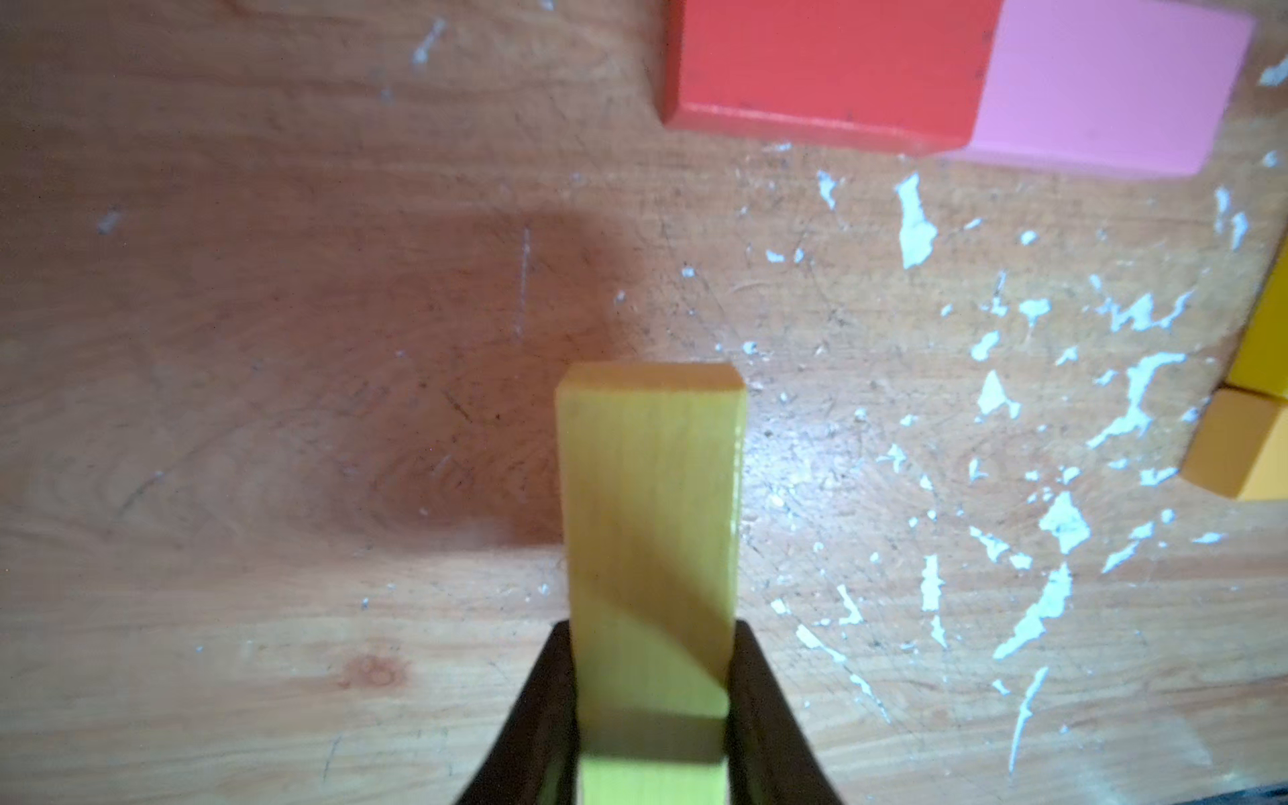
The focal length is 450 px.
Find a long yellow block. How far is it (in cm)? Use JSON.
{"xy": [651, 420], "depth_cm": 6.7}
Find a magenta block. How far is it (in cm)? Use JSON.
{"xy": [1111, 76], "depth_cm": 9.3}
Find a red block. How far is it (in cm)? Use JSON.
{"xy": [856, 74], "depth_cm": 8.4}
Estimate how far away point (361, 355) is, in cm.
9.5
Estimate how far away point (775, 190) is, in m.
0.100
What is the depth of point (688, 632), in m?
0.078
